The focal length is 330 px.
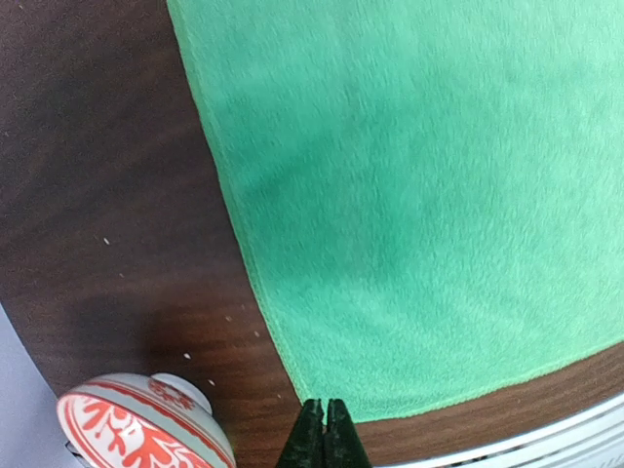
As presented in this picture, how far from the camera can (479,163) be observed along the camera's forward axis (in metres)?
0.119

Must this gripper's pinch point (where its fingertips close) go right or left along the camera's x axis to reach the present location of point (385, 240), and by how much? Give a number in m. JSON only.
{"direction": "right", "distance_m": 0.026}

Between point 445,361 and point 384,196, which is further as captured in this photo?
point 445,361

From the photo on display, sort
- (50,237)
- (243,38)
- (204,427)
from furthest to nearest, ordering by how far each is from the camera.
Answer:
(50,237) > (204,427) > (243,38)

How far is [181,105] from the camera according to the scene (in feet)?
0.419

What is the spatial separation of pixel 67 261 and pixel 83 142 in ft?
0.254

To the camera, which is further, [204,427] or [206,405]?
[206,405]

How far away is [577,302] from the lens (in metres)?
0.137

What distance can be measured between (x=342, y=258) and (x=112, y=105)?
135mm

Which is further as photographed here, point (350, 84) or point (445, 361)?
point (445, 361)

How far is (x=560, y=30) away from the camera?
0.097m

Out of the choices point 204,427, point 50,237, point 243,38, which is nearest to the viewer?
point 243,38

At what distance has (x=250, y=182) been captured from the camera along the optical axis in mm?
136

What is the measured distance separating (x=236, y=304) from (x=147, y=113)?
0.335 feet

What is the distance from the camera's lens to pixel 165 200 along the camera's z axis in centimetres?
14.3

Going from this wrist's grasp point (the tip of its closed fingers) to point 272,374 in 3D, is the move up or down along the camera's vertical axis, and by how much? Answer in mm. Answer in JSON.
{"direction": "down", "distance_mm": 19}

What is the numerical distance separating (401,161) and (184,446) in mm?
152

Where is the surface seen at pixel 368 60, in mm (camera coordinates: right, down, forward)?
(19, -71, 113)

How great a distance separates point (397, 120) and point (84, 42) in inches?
6.47

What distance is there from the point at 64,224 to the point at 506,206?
0.234 meters

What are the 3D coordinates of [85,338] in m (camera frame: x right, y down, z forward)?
(-0.165, 0.067, 0.184)

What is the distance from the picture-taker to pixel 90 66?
124 mm

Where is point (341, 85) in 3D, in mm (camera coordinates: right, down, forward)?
(8, -61, 117)

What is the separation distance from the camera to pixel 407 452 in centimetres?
18.4

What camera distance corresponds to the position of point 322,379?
0.165 meters

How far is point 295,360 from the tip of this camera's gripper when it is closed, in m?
0.072

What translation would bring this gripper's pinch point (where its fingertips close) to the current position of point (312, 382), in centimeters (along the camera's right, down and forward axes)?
(-0.5, 2.2, 7.4)
